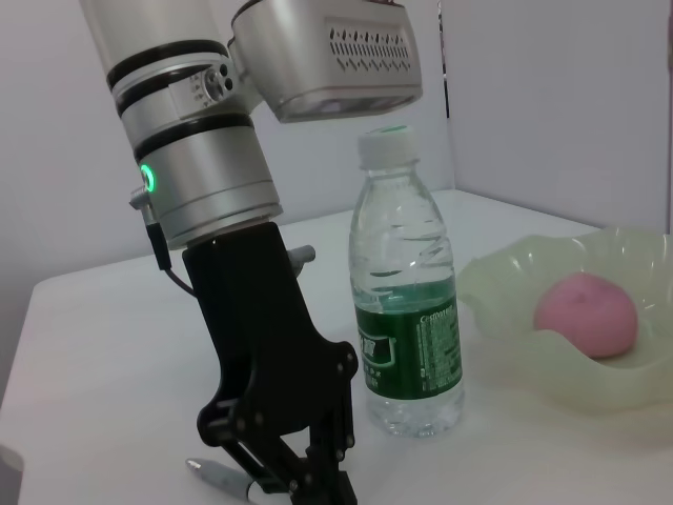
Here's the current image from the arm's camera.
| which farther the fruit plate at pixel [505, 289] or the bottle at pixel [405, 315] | fruit plate |
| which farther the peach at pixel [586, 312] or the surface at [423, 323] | peach at pixel [586, 312] |
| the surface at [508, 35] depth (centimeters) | 78.8 |
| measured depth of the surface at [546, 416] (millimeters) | 385 |
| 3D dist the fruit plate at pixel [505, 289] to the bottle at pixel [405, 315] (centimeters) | 16.5 |
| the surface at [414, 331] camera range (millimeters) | 349 |
